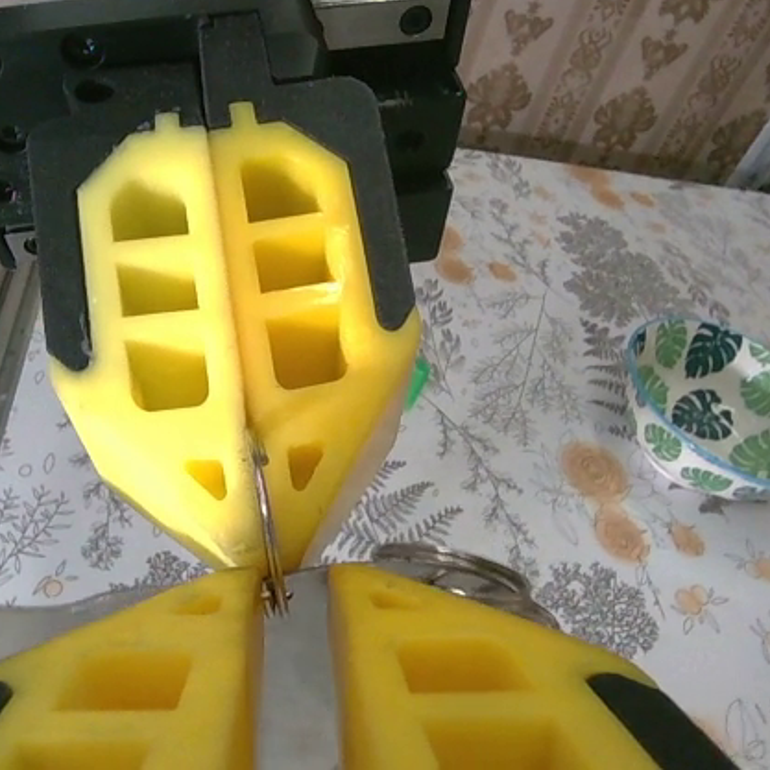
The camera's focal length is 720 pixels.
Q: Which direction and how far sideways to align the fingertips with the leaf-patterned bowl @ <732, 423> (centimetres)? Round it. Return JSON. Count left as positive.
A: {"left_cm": -27}
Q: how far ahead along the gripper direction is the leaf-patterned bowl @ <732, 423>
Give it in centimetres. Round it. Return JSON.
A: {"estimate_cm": 30}
